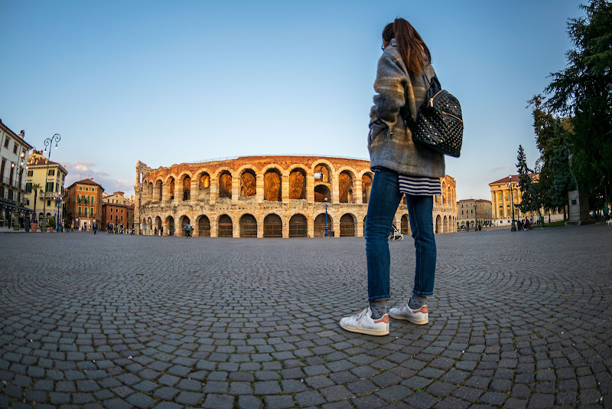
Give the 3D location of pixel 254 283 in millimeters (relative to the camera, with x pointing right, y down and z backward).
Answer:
(-690, 1048, -4086)

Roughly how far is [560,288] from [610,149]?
65.4ft

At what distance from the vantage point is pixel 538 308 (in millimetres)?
2582

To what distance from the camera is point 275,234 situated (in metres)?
32.0

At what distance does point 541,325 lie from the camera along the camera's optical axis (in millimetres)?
2174

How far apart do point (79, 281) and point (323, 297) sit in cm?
323

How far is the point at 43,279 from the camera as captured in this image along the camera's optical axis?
4023 mm

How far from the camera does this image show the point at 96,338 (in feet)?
6.66

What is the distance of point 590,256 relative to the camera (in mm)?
5711

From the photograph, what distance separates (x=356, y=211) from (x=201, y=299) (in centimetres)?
3030

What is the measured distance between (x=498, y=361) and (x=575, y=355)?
434 mm

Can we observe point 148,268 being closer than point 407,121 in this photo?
No

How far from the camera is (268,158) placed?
32.1 m

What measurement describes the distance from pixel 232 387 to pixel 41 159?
81157 mm

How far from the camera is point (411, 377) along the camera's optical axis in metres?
1.52

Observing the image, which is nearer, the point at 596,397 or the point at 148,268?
the point at 596,397

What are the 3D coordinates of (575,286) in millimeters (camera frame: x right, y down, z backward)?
(2893, 882, -3281)

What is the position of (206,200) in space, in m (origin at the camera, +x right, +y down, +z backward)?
(-10.74, -0.45, -32.91)

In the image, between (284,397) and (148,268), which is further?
(148,268)

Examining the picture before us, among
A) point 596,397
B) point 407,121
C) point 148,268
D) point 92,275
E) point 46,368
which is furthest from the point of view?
point 148,268

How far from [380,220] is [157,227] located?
128 feet

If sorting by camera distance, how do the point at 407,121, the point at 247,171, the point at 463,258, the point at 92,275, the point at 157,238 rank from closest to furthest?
the point at 407,121 < the point at 92,275 < the point at 463,258 < the point at 157,238 < the point at 247,171

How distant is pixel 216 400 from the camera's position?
1327 mm
